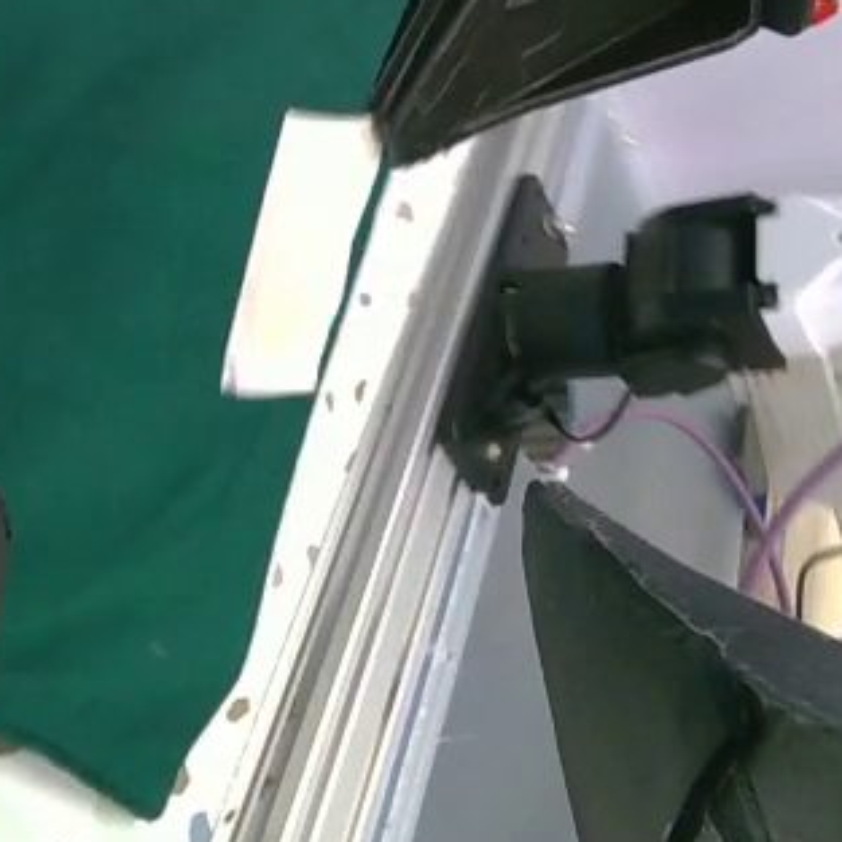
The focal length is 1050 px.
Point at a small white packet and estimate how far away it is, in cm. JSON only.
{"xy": [326, 160], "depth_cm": 21.0}
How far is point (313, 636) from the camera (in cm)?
42.1
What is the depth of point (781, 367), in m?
0.491
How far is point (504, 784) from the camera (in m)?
0.546
